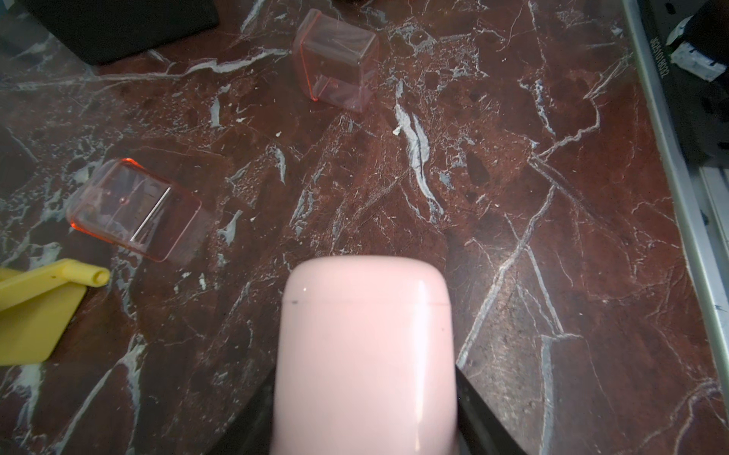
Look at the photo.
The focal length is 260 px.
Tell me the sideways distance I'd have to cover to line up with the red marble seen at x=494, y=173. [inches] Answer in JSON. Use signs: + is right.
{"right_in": 3.9}
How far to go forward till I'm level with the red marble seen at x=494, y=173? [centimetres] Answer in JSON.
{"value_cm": 12.7}
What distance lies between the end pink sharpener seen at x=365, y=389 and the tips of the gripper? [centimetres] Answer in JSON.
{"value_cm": 3.4}
